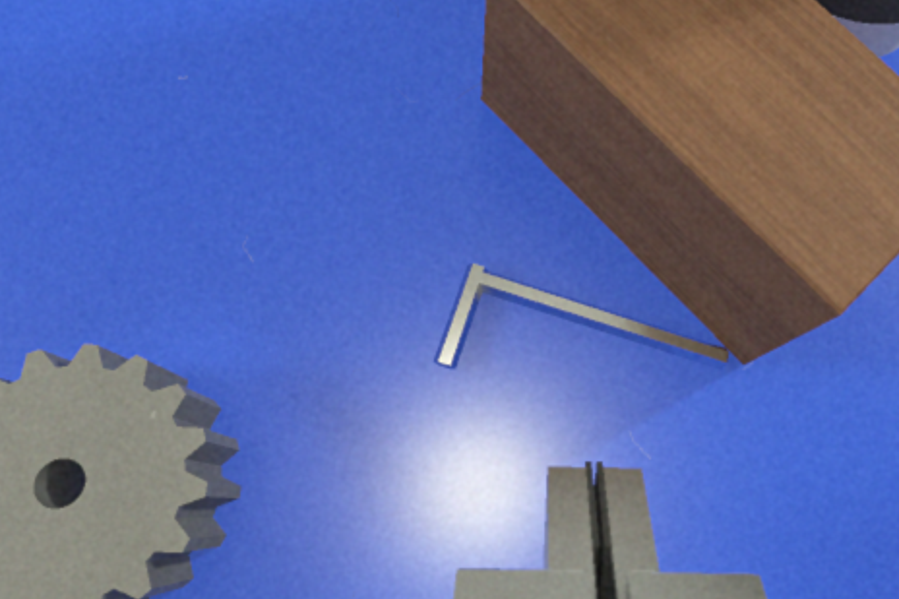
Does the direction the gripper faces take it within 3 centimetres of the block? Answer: No
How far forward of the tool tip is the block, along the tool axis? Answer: 3.7 centimetres along the approach axis.
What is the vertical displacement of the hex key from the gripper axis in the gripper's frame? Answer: 0.7 centimetres up in the tool frame.
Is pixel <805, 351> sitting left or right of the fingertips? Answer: Right, I think.
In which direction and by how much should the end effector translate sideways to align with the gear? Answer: Probably 8.9 centimetres left.
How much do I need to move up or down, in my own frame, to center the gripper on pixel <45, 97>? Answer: Target offset 4.3 centimetres up.
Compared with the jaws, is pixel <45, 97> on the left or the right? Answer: For pixel <45, 97>, it's left.
